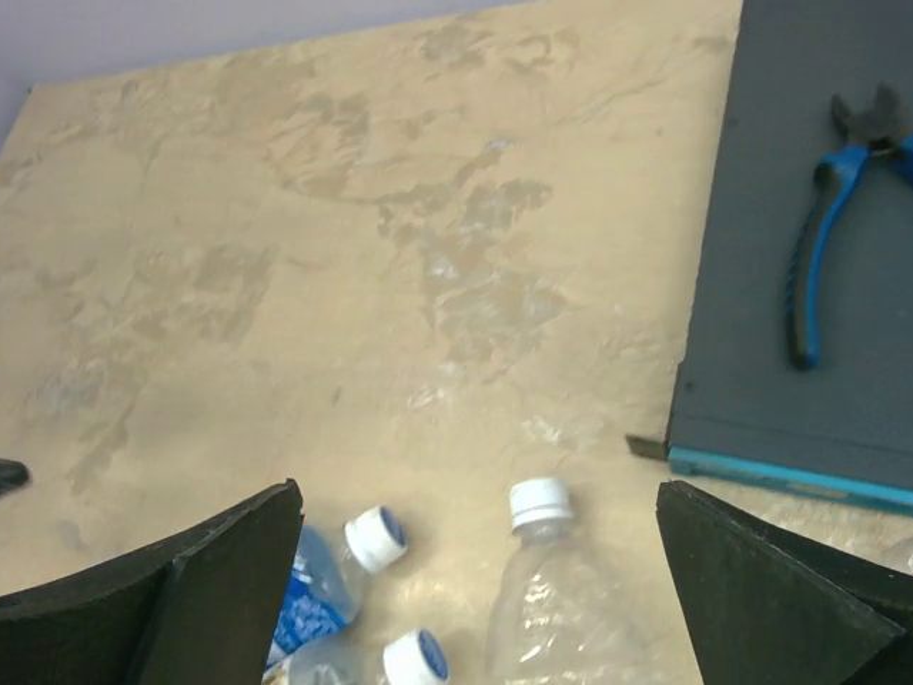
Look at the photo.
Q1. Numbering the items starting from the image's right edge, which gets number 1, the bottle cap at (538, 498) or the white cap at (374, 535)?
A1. The bottle cap.

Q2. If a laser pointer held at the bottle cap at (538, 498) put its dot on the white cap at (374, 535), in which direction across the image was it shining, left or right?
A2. Left.

